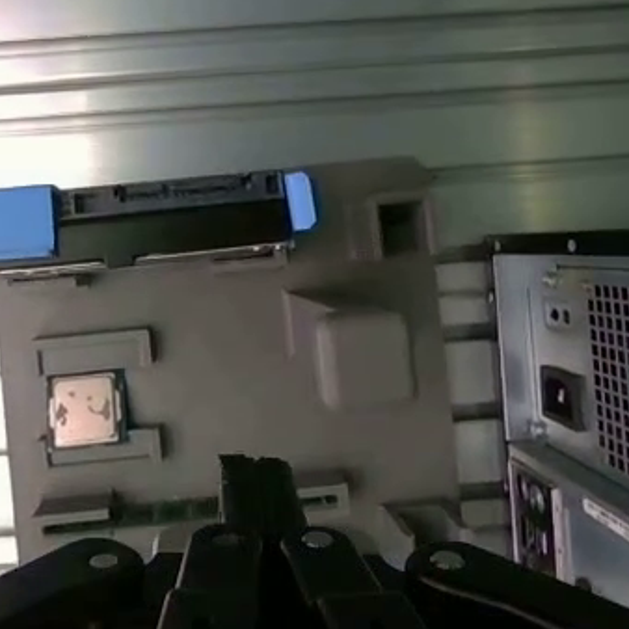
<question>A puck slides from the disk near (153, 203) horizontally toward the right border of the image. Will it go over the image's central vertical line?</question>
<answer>yes</answer>
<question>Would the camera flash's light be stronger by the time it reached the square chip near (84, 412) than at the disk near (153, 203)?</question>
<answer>no</answer>
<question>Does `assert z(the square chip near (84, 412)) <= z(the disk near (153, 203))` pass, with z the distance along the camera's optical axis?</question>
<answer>no</answer>
